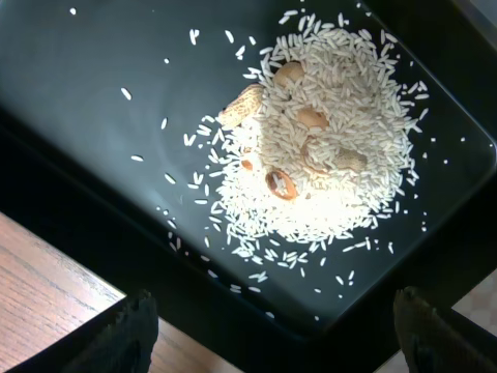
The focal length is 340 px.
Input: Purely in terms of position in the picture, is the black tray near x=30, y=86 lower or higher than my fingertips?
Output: higher
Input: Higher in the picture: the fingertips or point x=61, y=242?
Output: point x=61, y=242
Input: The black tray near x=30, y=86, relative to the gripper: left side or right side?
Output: left
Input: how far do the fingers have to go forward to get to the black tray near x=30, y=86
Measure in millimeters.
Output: 104
